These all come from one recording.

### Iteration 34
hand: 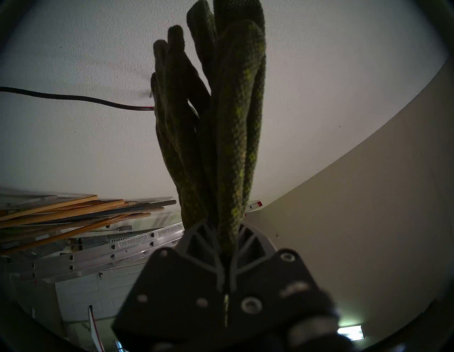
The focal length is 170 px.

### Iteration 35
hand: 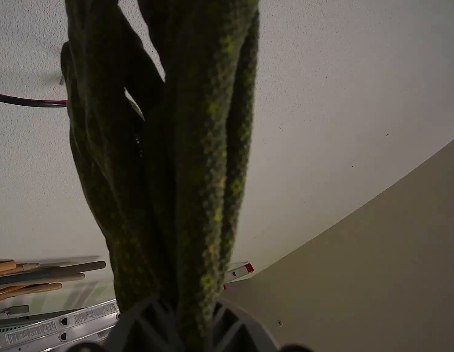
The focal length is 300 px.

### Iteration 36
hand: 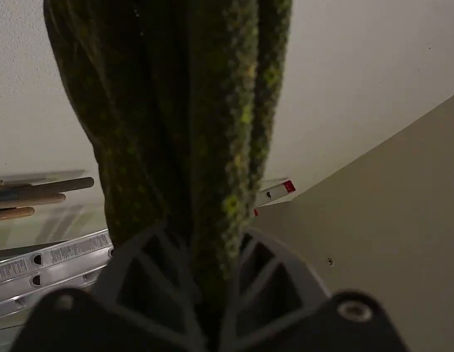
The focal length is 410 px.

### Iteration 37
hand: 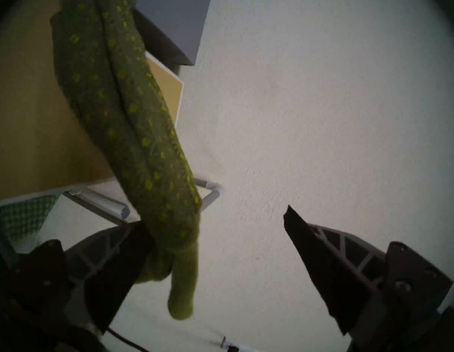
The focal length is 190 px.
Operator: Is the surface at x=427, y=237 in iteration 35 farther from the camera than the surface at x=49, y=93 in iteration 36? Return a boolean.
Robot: true
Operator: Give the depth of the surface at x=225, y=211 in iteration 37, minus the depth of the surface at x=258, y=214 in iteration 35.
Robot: -112.1cm
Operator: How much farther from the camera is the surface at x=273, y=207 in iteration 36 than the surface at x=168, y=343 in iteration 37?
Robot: 230.3cm
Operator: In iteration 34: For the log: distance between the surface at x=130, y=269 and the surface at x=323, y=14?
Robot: approx. 363.1cm
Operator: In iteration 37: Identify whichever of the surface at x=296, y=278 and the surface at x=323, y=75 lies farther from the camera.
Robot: the surface at x=296, y=278
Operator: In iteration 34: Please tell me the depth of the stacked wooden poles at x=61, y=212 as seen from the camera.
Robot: approx. 81.4cm
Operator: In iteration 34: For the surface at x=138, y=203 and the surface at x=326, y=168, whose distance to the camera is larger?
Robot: the surface at x=326, y=168
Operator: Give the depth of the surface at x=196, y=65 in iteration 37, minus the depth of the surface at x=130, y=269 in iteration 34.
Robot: -233.7cm
